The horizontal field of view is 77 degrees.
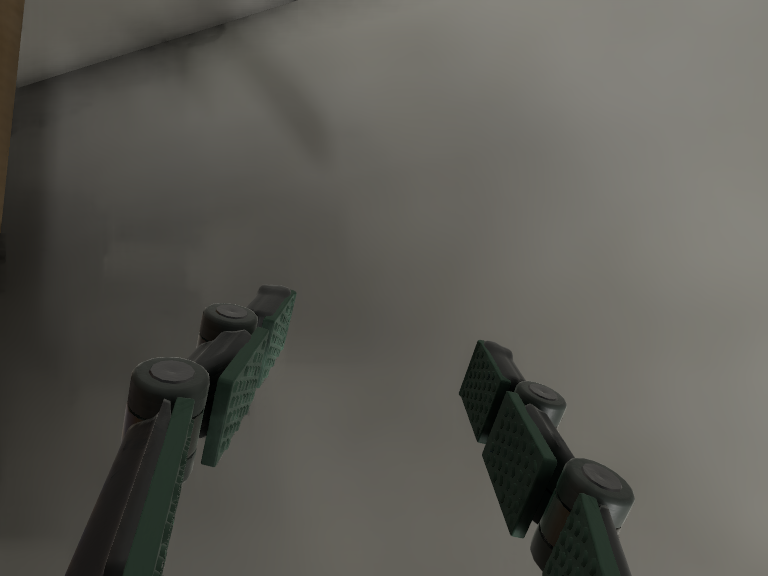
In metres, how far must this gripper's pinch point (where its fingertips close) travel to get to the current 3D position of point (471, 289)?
0.171

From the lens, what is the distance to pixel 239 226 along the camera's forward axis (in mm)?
392

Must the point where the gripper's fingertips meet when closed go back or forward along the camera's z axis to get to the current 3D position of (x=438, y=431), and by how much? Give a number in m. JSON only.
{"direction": "forward", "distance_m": 0.143}

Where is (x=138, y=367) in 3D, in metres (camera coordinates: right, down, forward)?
(-0.052, 0.017, 0.104)

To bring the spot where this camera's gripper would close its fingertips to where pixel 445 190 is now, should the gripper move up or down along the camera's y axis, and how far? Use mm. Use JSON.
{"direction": "up", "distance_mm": 97}

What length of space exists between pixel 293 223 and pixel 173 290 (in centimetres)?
11.5

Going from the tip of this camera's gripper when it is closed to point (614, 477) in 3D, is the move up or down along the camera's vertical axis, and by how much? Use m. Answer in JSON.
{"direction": "down", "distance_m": 0.018}

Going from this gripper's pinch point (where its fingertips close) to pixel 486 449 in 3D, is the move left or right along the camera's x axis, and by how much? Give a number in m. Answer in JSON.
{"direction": "right", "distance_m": 0.033}

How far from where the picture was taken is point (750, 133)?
0.978ft

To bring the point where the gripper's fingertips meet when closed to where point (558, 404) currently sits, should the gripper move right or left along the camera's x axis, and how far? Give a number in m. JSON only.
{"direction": "right", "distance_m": 0.054}

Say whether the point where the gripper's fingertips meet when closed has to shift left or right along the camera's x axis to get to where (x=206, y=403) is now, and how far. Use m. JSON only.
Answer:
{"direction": "left", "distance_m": 0.043}

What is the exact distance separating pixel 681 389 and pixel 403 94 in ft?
0.907

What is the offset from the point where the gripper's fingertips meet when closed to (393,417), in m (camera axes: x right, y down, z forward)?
(0.008, 0.059, 0.153)

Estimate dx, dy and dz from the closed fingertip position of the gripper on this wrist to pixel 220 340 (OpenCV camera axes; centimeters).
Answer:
(-4.2, -1.3, -3.8)

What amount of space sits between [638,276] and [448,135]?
0.162 m

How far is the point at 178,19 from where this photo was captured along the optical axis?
1.449 ft

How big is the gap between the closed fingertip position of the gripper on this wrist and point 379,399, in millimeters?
166

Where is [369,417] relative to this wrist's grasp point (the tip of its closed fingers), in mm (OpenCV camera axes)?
(-8, 60, 158)

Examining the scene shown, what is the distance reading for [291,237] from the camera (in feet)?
1.232

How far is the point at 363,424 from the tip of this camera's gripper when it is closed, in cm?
17.1
